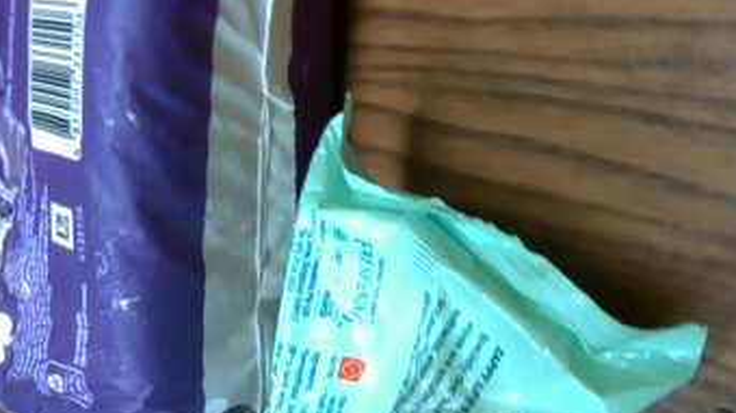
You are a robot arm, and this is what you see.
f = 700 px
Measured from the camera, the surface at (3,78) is 155 mm away.
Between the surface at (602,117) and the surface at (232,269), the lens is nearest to the surface at (602,117).
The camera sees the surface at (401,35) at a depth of 155 mm.
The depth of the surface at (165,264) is 143 mm.
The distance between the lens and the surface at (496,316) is 109 mm.
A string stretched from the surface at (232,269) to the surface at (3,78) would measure 60 mm.
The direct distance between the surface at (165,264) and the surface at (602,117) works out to 88 mm.
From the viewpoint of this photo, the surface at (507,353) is 109 mm away.
